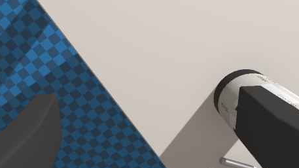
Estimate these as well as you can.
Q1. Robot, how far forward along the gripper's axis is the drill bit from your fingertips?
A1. 17.2 cm.

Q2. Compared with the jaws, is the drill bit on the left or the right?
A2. Right, no doubt.

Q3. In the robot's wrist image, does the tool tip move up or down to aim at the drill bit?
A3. Down, in the image.

